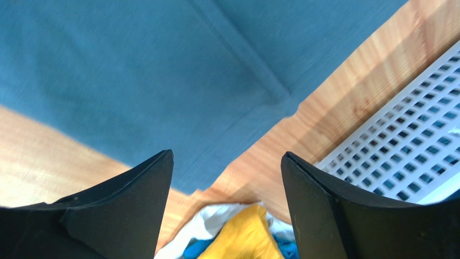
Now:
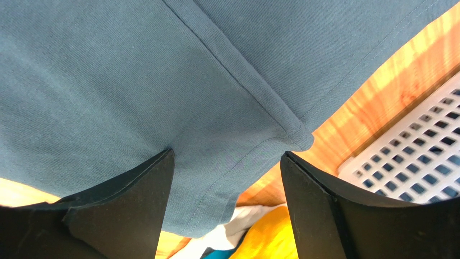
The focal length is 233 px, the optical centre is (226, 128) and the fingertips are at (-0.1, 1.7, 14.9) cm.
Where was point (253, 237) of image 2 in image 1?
[228, 230]
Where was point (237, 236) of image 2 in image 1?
[216, 229]
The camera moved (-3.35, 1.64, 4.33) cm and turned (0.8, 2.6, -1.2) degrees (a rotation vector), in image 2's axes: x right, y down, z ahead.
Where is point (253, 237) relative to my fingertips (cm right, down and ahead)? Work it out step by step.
Match in image 1: (228, 230)
Lens distortion: small
With the camera's turn undone = (228, 230) rotated by (-0.8, -2.6, 1.2) degrees = (215, 234)
Disparity in x = 215 - 253 = -38 px
Pixels from centre = 215 - 226 = -11 px
Depth = (focal length * move right - pixels from centre * move ahead) / disparity = (233 * (-3.35) - (-11) * 4.33) / (-38) = (-780.55 - (-47.63)) / (-38) = -732.92 / (-38) = 19.3 cm
Right of the camera = (x - centre x) * depth / focal length = (253 - 226) * 19.3 / 233 = 2.2 cm
Down from the camera = (y - centre y) * depth / focal length = (237 - 128) * 19.3 / 233 = 9.0 cm
Offset = (right, down, depth) - fingertips = (2.2, 9.0, 19.3) - (-0.1, 1.7, 14.9) = (2.3, 7.3, 4.4) cm
Would closing now pinch that exact spot? no
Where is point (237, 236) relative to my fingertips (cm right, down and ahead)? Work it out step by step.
Match in image 1: (216, 229)
Lens distortion: small
With the camera's turn undone = (216, 229) rotated by (-0.8, -2.6, 1.2) degrees = (203, 233)
Disparity in x = 203 - 237 = -34 px
Pixels from centre = 203 - 226 = -23 px
Depth = (focal length * move right - pixels from centre * move ahead) / disparity = (233 * (-3.35) - (-23) * 4.33) / (-34) = (-780.55 - (-99.59)) / (-34) = -680.96 / (-34) = 20.0 cm
Right of the camera = (x - centre x) * depth / focal length = (237 - 226) * 20.0 / 233 = 0.9 cm
Down from the camera = (y - centre y) * depth / focal length = (236 - 128) * 20.0 / 233 = 9.3 cm
Offset = (right, down, depth) - fingertips = (0.9, 9.3, 20.0) - (-0.1, 1.7, 14.9) = (1.0, 7.6, 5.1) cm
Would closing now pinch that exact spot? no
